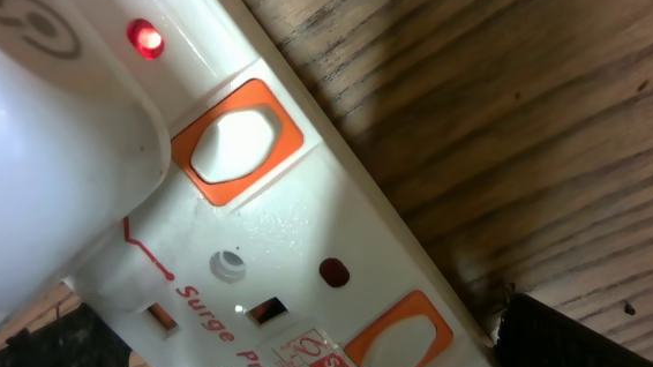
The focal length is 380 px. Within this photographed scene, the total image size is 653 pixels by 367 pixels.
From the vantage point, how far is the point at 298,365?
0.270ft

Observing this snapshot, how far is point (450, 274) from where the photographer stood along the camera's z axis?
0.10m

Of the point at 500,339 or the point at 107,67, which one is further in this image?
the point at 500,339

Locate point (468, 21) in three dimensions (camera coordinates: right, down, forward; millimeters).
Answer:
(30, -35, 79)

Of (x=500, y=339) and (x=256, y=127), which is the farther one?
(x=500, y=339)

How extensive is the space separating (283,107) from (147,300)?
52 mm

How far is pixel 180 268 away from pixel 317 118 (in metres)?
0.04

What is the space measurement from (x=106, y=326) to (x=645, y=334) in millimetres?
136

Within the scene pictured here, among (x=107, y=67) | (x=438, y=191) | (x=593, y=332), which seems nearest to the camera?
(x=107, y=67)

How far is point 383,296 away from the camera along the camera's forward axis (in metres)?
0.08

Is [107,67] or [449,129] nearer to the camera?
[107,67]

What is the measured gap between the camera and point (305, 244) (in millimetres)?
75

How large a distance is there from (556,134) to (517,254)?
3.2 cm

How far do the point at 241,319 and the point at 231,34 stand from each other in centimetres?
5.8

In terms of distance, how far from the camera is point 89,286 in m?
0.08

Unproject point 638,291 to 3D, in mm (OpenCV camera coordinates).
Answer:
(81, 28, 97)

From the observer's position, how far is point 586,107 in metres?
0.08

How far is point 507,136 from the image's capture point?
86mm

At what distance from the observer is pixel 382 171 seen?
9.2 cm

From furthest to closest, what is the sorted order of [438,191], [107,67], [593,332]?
[438,191]
[593,332]
[107,67]

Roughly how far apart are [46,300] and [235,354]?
76mm

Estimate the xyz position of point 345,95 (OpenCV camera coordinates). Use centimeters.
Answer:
(0.4, -2.0, 8.6)

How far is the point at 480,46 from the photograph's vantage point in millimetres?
80
